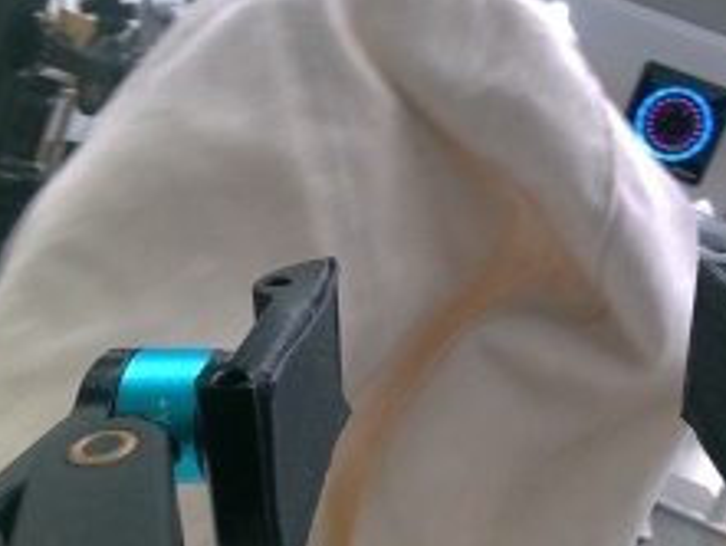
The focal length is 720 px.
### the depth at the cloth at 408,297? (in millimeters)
Close to 178 mm.

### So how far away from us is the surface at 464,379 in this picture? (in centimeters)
Estimated at 18.5 cm.

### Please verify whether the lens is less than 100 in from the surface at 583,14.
no

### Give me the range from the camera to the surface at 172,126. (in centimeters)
Approximately 17.1 cm.

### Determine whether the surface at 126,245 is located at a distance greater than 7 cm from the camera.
yes

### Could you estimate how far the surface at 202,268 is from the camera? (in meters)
About 0.168 m.

